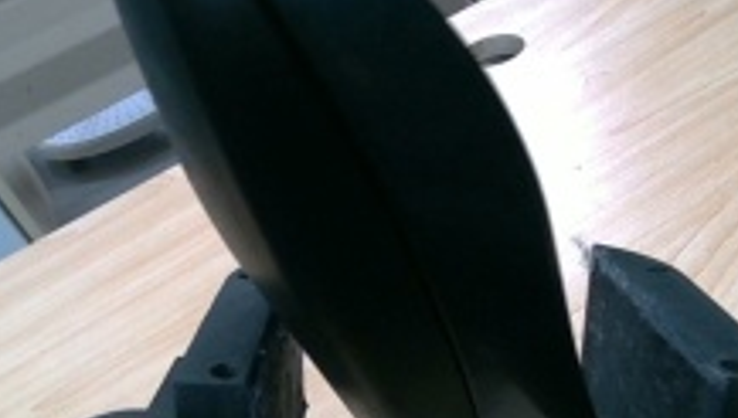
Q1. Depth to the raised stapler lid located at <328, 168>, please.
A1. Approximately 0.061 m.

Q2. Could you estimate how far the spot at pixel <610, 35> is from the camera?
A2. Approximately 0.537 m.

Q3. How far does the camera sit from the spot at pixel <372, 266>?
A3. Approximately 0.065 m.

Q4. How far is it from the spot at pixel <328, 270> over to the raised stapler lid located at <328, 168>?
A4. Approximately 0.010 m.

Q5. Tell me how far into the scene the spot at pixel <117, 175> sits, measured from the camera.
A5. Approximately 1.949 m.

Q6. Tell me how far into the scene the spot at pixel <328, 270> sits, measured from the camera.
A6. Approximately 0.066 m.

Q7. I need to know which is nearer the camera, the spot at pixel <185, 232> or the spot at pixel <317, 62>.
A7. The spot at pixel <317, 62>.

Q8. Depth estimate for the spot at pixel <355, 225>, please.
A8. Approximately 0.063 m.

